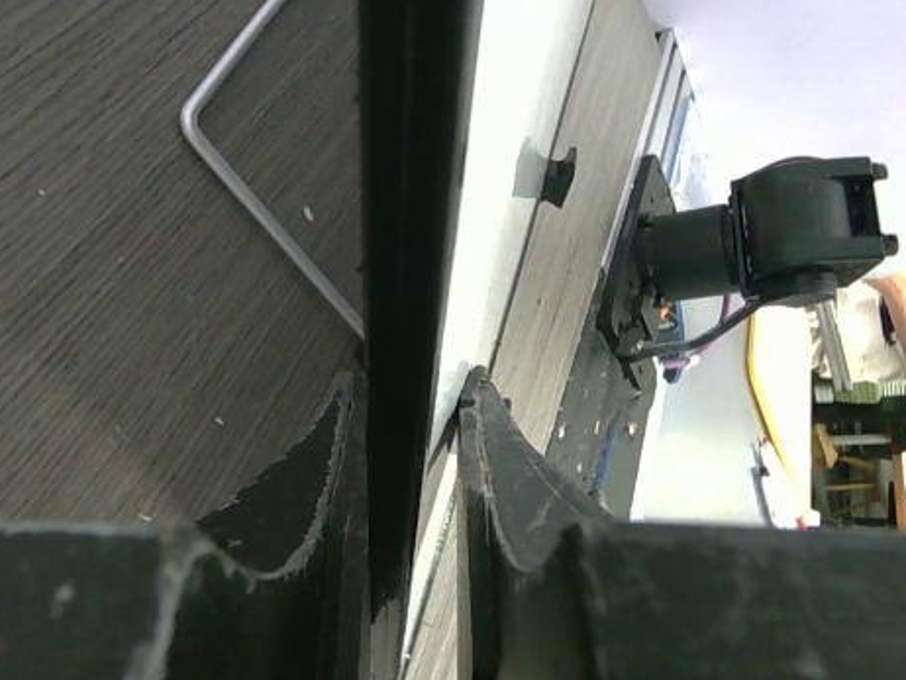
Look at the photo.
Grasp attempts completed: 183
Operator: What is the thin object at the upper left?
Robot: A bent grey metal rod
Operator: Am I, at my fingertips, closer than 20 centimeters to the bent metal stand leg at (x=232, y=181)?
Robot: Yes.
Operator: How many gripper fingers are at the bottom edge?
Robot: There are two gripper fingers.
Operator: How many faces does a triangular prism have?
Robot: Five faces
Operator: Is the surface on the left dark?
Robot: Yes, the surface on the left is dark.
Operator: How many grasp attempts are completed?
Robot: 183 grasp attempts
